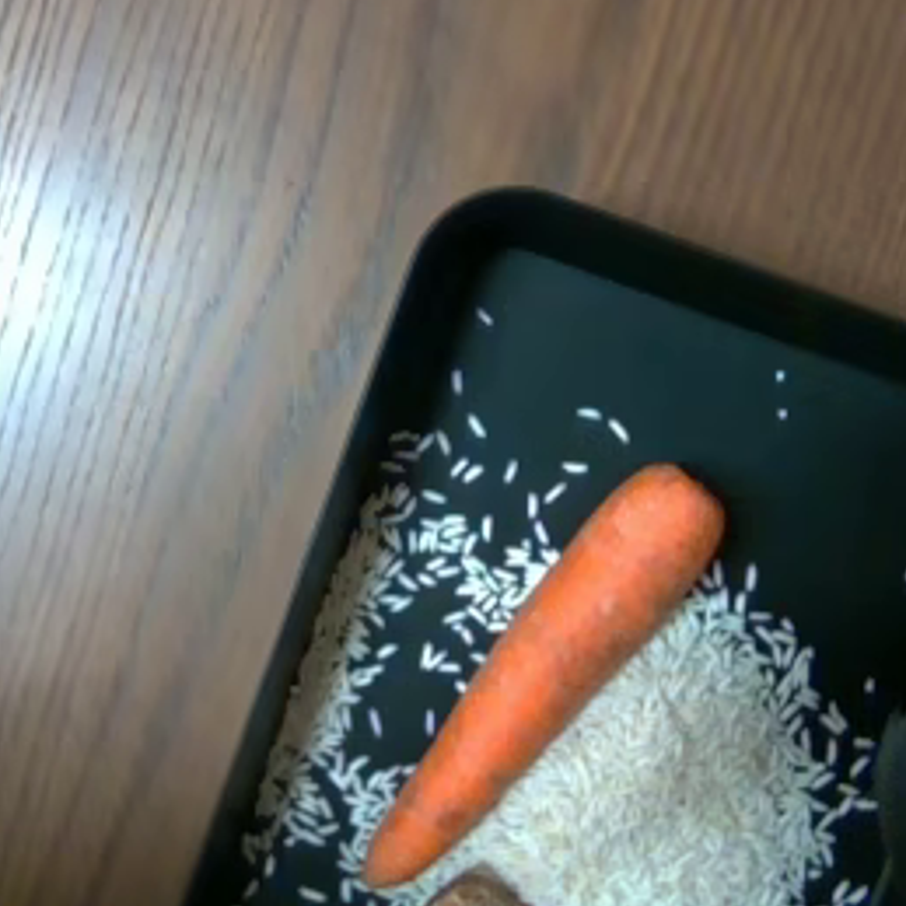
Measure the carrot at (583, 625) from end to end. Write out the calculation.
True size ≈ 13.7 cm
Endpoints: (374, 887), (697, 483)
Size in pixels = √((697 - 374)² + (887 - 483)²) = 517 px
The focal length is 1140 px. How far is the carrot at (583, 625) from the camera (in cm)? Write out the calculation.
Depth = focal length · true size / size in pixels = 1140 · 13.7 / 517 = 30.2 cm
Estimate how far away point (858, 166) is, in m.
0.301
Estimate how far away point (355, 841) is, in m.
0.309
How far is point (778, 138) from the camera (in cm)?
30.2
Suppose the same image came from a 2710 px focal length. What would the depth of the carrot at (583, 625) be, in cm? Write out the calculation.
Depth = focal length · true size / size in pixels = 2710 · 13.7 / 517 = 71.8 cm
